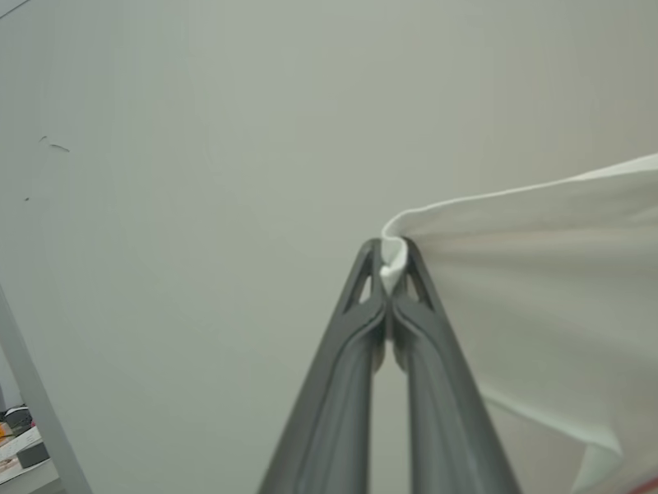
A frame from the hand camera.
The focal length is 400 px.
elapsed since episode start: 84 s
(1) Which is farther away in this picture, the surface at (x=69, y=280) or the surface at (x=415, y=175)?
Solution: The surface at (x=69, y=280).
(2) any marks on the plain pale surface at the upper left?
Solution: a few small dark scuffs
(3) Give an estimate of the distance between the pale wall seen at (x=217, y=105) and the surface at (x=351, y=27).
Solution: 13.8 cm.
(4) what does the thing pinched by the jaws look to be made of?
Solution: thin white fabric
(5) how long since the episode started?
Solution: It's been 84 s since the episode started.
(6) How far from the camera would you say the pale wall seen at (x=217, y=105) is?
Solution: 36.9 cm.
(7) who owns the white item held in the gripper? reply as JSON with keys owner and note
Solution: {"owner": null, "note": "can't tell ownership from the photo"}
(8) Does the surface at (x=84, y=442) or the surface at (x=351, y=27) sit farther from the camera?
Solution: The surface at (x=84, y=442).
